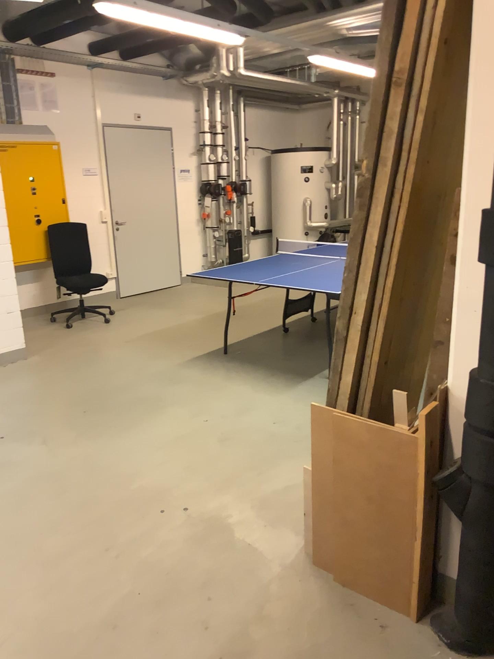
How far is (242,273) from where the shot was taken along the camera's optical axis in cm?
471

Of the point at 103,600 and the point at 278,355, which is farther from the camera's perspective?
the point at 278,355

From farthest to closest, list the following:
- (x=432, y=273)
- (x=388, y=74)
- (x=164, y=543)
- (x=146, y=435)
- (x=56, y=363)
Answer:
(x=56, y=363)
(x=146, y=435)
(x=164, y=543)
(x=432, y=273)
(x=388, y=74)

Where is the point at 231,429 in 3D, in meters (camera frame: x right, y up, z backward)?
(-0.09, -0.68, -3.43)

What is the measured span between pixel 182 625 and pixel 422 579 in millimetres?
857

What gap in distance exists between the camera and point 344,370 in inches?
81.1

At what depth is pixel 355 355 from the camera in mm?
2020

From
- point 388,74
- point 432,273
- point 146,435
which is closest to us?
point 388,74

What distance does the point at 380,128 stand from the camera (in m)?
1.74

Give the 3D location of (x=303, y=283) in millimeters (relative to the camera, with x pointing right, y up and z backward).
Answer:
(455, 308, -4301)

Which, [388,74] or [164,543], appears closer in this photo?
[388,74]

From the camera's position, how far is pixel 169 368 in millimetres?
4566

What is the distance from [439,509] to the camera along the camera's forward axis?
1.90 metres

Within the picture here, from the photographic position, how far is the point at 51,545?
7.80 feet

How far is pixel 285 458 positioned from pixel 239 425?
0.52 m

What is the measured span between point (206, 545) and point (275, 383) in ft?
6.36

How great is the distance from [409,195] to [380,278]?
0.95ft

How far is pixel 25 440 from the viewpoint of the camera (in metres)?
3.37

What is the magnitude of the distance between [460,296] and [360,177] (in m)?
0.55

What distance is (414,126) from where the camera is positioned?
5.67ft

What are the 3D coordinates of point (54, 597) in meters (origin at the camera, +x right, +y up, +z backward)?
(-0.73, -1.05, -2.08)

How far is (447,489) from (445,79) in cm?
133

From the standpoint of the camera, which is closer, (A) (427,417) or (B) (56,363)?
(A) (427,417)
